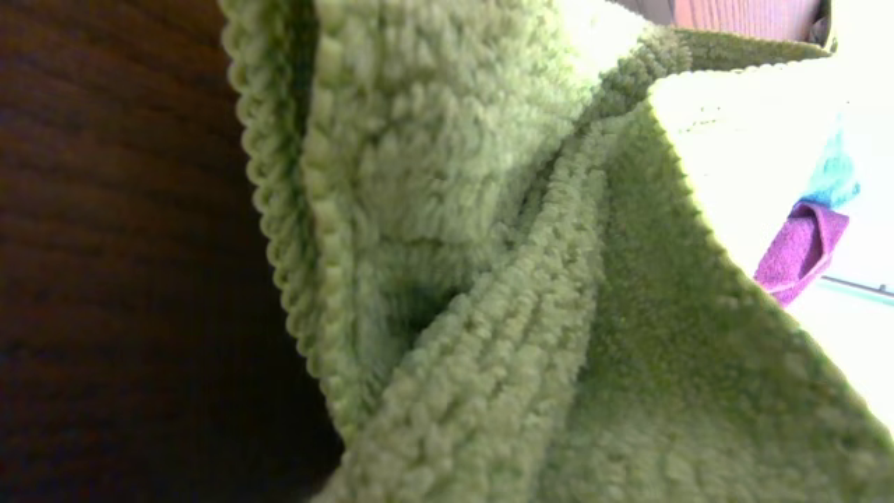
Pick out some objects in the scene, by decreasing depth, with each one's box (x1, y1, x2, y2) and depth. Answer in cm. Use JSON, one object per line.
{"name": "purple cloth", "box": [754, 203, 849, 307], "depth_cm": 45.8}
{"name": "light blue cloth", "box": [800, 117, 860, 210], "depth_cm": 45.0}

